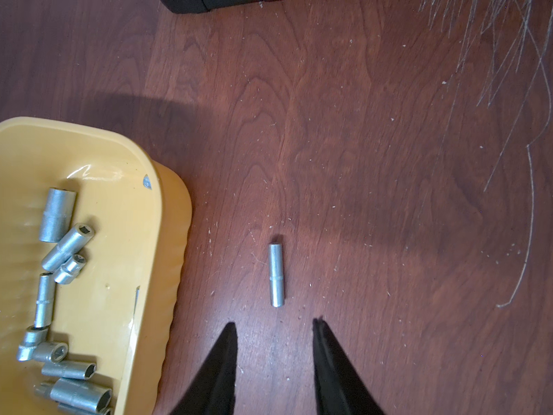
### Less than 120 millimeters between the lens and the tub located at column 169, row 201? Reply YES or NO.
NO

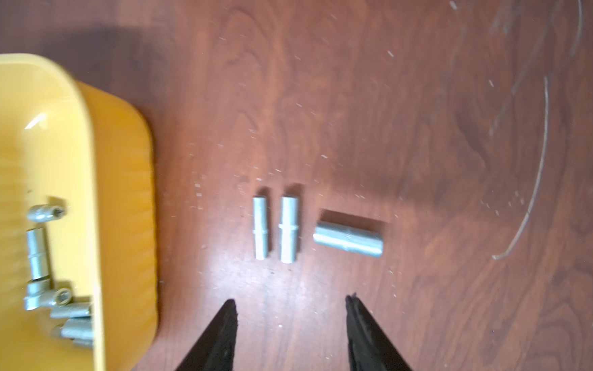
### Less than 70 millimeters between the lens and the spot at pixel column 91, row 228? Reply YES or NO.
NO

